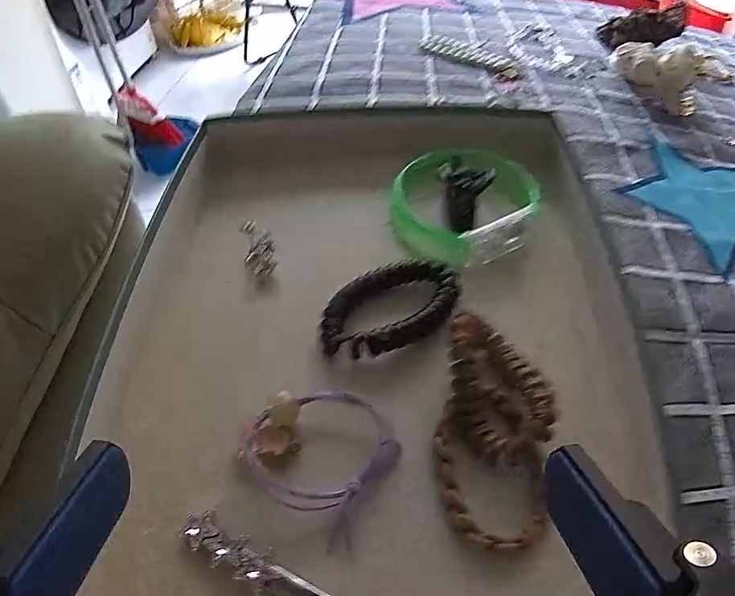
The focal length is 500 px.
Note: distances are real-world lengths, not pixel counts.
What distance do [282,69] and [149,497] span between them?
34.4cm

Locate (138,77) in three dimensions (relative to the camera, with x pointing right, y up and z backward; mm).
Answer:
(-871, 862, -1641)

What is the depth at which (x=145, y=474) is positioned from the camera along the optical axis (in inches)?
6.75

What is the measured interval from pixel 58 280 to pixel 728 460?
50.8 centimetres

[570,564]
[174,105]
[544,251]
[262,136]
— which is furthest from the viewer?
[174,105]

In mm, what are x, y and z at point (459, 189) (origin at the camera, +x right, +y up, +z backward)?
(45, 53, -236)

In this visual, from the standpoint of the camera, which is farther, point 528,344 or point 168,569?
point 528,344

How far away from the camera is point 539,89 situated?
1.132ft

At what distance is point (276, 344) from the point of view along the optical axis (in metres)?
0.21

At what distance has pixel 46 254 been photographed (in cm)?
38.9

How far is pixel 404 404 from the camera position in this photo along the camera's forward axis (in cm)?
18.8

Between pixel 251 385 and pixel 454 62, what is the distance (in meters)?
0.32

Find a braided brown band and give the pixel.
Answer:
(489, 517)

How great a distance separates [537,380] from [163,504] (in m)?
0.15

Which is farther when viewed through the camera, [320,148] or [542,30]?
[542,30]

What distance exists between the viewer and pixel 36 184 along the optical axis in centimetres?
40.3

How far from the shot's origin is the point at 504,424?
0.18 metres

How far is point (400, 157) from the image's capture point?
0.28 meters
